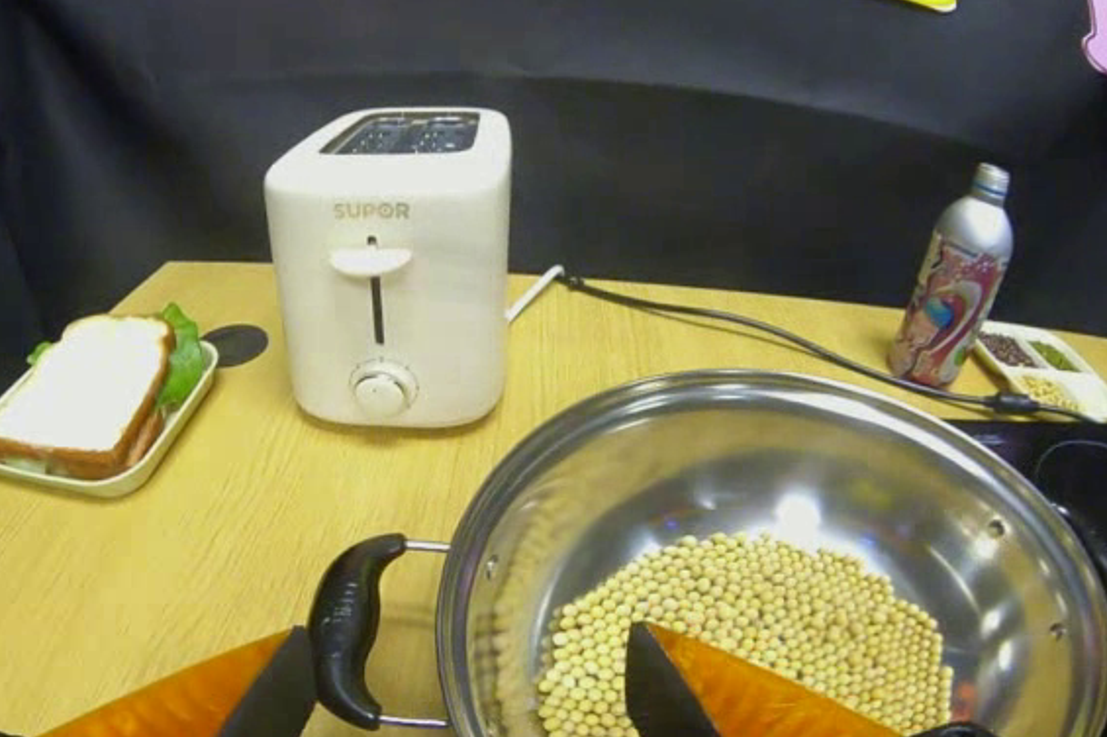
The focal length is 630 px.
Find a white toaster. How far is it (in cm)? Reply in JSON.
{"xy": [390, 185], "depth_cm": 25.4}
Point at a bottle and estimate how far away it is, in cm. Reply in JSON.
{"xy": [974, 228], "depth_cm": 30.9}
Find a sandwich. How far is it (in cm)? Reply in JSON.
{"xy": [77, 424], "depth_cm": 27.0}
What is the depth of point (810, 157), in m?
0.532
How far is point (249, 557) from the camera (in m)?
0.254
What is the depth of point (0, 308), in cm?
52.2
